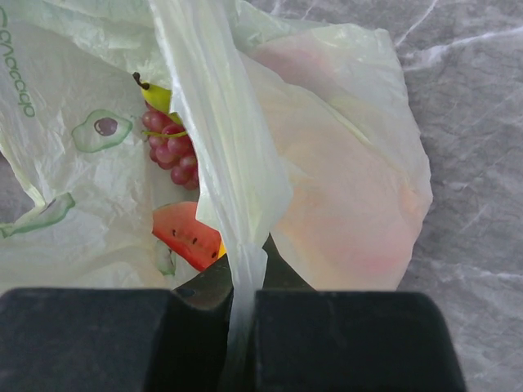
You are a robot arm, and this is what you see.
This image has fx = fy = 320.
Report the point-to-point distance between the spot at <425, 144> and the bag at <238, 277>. Around 22.5 cm, point to point.
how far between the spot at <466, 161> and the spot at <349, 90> Around 10.8 cm, point to point.
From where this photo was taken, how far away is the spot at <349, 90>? About 26.6 cm.
